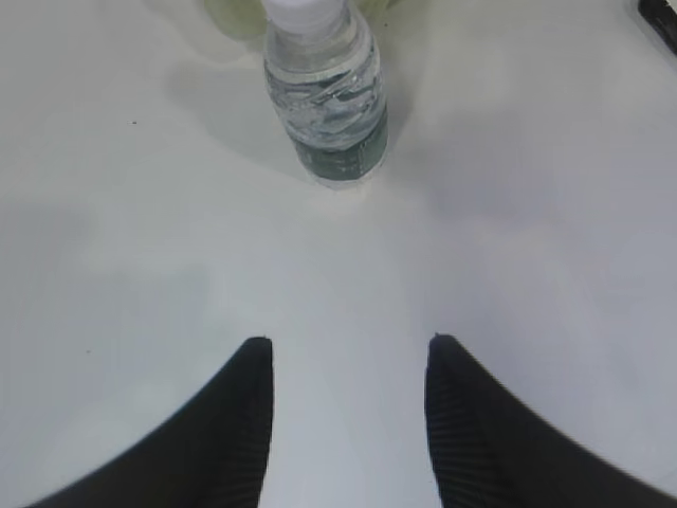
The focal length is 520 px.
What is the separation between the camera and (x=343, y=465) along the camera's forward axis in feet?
1.03

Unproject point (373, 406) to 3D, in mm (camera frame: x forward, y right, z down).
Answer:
(319, 21, 104)

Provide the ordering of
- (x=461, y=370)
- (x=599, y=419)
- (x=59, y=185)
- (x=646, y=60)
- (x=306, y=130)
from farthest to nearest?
(x=59, y=185) → (x=646, y=60) → (x=599, y=419) → (x=306, y=130) → (x=461, y=370)

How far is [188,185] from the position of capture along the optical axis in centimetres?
36.4

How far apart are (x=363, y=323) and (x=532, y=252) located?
0.12 metres

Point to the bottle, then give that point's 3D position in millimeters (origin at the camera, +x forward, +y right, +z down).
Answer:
(325,95), at (229, -6, -62)

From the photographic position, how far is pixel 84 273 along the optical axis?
35.9 centimetres

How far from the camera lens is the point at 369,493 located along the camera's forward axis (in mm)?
309

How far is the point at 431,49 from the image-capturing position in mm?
368

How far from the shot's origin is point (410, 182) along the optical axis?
1.141ft

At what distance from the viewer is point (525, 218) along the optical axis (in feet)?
1.10

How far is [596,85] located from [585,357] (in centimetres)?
17.8

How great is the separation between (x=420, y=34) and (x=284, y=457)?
297 millimetres

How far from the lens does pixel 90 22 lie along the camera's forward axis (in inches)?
15.82

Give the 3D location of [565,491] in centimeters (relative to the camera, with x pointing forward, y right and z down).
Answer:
(6.4, 2.8, 3.1)

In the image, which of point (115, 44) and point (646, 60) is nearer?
point (646, 60)

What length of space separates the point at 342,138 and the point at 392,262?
0.350 feet

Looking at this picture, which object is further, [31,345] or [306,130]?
[31,345]
